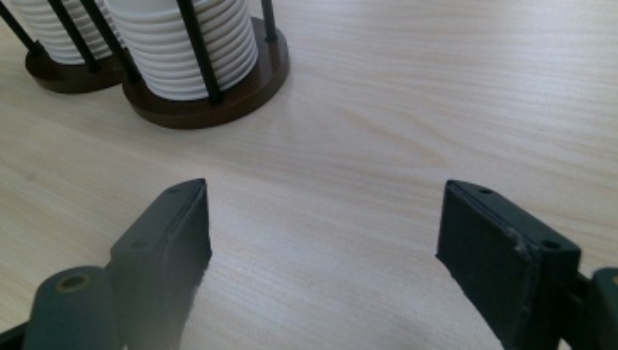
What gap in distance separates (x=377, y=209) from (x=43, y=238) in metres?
0.161

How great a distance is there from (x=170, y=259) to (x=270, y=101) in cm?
16.1

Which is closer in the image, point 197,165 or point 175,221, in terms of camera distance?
point 175,221

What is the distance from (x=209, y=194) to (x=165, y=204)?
0.097 metres

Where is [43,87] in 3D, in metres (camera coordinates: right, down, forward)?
(-0.188, -0.062, 0.251)

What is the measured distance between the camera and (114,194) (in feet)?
0.609

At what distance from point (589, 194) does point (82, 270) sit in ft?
0.619

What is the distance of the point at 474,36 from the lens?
240 mm

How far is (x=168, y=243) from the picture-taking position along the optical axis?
70 mm

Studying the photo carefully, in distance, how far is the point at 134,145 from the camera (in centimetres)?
20.7

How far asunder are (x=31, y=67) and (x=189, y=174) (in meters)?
0.167

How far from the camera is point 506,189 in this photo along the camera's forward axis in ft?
0.550

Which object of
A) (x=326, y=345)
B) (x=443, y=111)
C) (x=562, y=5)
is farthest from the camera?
(x=562, y=5)

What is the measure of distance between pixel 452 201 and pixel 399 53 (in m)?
0.164

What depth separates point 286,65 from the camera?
0.229 metres

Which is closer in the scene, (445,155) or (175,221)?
(175,221)

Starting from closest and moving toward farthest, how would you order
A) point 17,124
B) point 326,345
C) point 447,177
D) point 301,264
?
point 326,345, point 301,264, point 447,177, point 17,124

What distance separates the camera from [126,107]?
0.228m

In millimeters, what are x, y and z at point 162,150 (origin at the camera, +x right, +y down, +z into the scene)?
(-82, -14, 202)

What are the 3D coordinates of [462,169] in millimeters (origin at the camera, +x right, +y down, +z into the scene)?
(72, -3, 177)

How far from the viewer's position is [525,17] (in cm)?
24.8

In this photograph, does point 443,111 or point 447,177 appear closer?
point 447,177

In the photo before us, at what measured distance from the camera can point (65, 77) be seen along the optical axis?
9.41 inches
